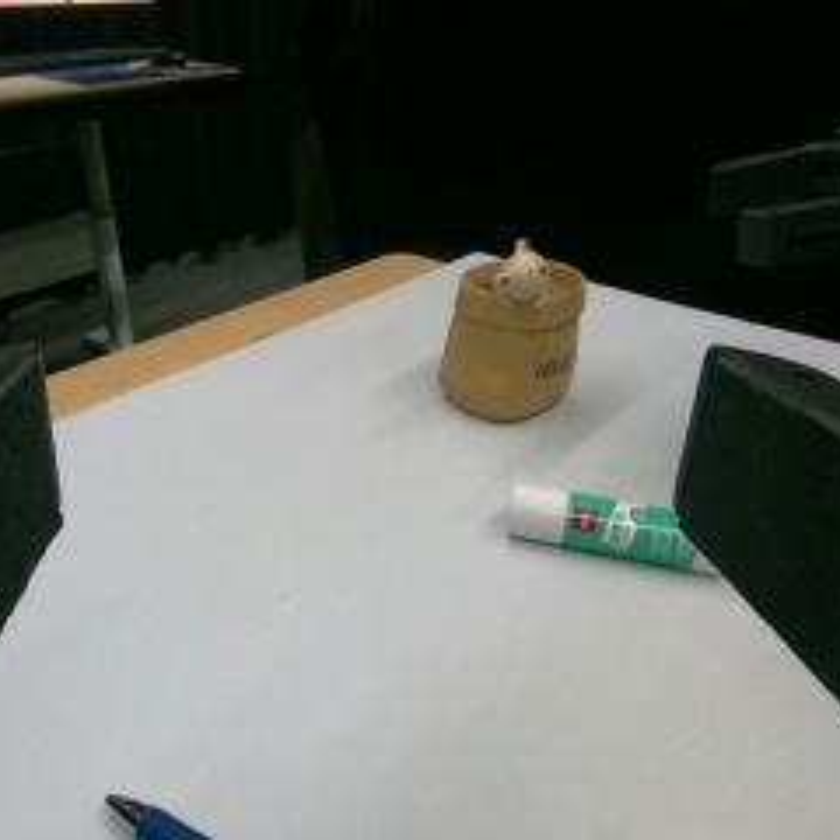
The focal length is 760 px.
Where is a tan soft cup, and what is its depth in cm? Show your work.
Position in the image: (509, 362)
Endpoints: (448, 330), (576, 348)
Apparent size = √((576 - 448)² + (348 - 330)²) = 129 px
Real size ≈ 7.6 cm
Depth = focal length · real size / apparent size = 760 · 7.6 / 129 = 44.8 cm
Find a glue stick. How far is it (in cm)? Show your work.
Position in the image: (596, 523)
Endpoints: (609, 556), (620, 501)
Apparent size = √((620 - 609)² + (556 - 501)²) = 56 px
Real size ≈ 2.6 cm
Depth = focal length · real size / apparent size = 760 · 2.6 / 56 = 35.3 cm
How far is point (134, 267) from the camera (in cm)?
246.5
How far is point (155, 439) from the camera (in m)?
0.451
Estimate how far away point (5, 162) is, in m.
2.035
